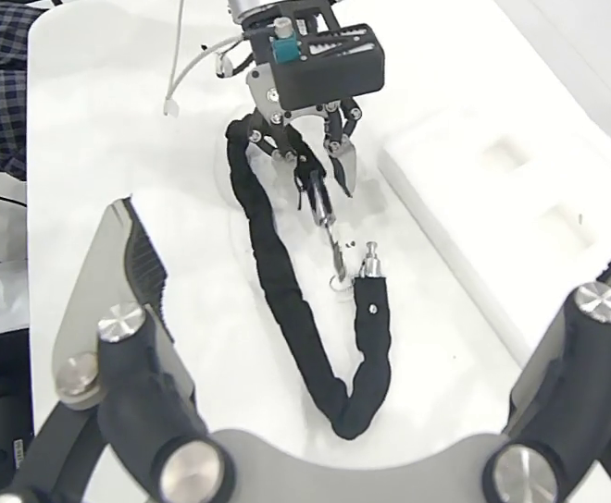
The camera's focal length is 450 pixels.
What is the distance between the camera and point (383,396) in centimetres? 36.9
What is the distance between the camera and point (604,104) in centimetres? 115.1
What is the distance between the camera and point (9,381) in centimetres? 75.8
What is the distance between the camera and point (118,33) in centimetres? 56.0
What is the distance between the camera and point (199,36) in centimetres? 54.6
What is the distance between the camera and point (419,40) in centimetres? 51.0
